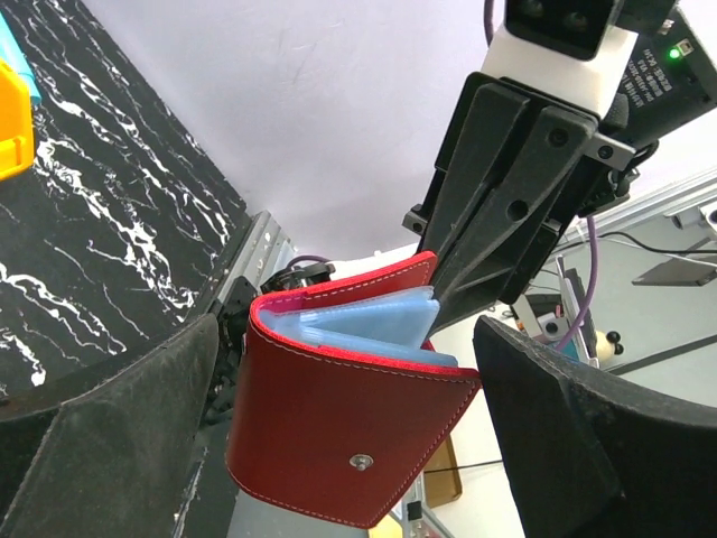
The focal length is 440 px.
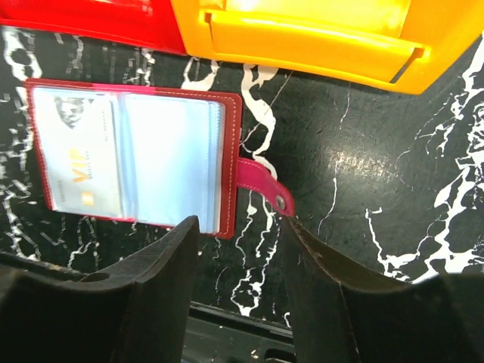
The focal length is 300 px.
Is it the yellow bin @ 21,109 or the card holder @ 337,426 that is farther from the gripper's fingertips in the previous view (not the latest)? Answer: yellow bin
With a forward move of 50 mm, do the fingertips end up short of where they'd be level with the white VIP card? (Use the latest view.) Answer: yep
